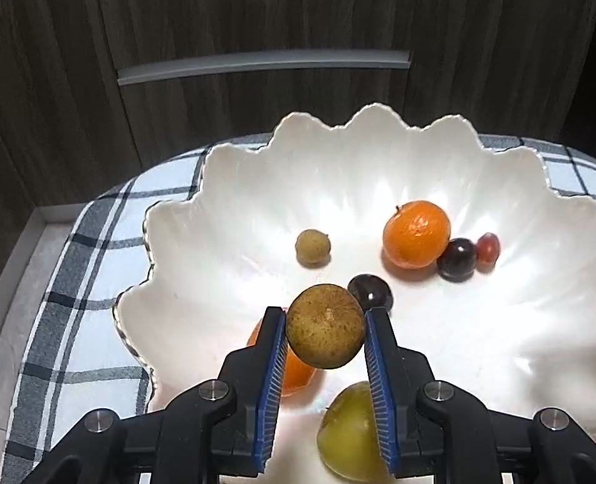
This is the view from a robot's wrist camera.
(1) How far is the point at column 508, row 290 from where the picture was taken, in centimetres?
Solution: 23.1 centimetres.
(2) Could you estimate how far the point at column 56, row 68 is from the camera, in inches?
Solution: 24.7 inches.
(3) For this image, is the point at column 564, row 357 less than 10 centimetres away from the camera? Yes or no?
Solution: No.
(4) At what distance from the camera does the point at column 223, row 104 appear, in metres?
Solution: 0.729 metres.
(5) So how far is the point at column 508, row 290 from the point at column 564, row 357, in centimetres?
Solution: 6.3 centimetres.
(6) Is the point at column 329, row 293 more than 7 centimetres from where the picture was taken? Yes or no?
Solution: Yes.
